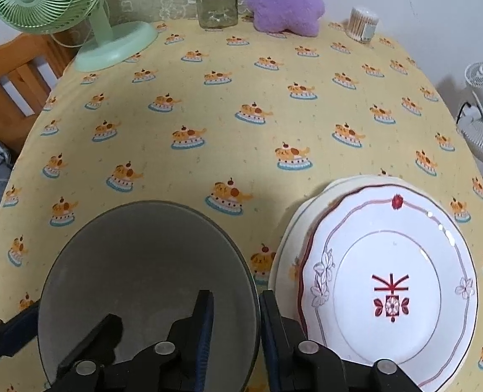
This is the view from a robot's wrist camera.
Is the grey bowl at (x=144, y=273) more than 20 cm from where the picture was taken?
No
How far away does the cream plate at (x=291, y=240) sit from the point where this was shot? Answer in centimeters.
18.2 cm
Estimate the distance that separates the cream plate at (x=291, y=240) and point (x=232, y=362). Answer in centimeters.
10.1 cm
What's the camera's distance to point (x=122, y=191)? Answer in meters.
0.250 m
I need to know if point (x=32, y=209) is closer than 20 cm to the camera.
No
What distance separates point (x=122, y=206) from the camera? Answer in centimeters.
13.4 cm
